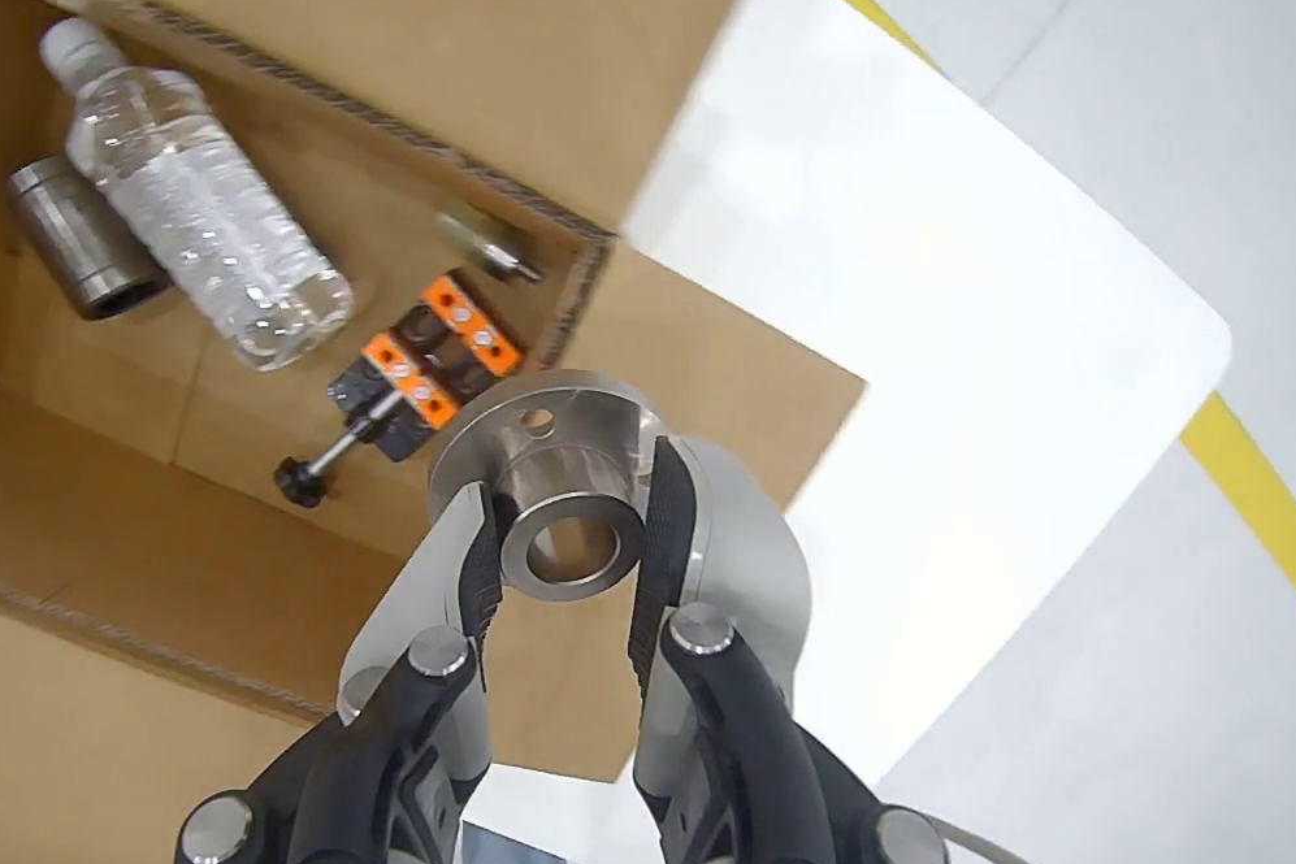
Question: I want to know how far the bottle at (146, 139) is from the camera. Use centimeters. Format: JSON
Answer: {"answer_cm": 28.7}

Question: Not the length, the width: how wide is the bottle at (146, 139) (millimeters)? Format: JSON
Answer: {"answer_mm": 65}

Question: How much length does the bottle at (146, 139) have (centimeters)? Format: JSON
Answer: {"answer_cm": 18.9}

